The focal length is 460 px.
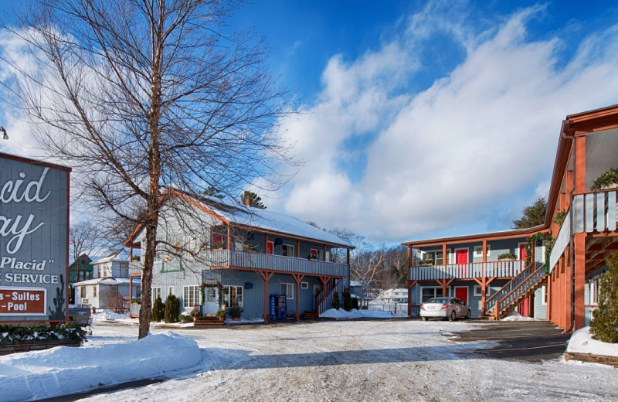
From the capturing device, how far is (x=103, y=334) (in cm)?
1825

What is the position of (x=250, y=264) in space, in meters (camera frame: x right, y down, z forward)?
(-3.17, 3.47, 25.27)

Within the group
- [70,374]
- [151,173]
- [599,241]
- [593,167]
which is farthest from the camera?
[593,167]

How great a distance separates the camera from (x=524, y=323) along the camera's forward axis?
2127 centimetres

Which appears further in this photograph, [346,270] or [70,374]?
[346,270]

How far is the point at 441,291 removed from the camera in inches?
1296

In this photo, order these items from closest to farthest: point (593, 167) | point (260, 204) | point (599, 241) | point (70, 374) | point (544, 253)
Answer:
point (70, 374) → point (599, 241) → point (593, 167) → point (544, 253) → point (260, 204)

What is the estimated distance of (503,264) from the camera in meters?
27.5

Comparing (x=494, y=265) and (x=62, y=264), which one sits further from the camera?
(x=494, y=265)

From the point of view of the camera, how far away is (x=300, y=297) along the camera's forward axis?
3070 centimetres

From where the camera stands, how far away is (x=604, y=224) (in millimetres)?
11734

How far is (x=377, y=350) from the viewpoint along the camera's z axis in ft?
40.4

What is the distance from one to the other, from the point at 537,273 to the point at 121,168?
869 inches

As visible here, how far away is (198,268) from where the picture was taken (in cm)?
2616

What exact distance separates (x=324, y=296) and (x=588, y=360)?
73.9 feet

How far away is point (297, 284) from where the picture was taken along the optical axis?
2947cm

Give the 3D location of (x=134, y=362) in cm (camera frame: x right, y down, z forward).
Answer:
(-334, 310, 891)

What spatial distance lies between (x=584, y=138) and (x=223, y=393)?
1104 centimetres

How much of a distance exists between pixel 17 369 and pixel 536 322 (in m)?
21.0

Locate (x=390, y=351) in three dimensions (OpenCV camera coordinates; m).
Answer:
(2.12, 3.91, 12.09)

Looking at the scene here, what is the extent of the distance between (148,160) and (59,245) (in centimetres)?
317

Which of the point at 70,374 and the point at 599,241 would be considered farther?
the point at 599,241

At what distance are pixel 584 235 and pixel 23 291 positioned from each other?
541 inches
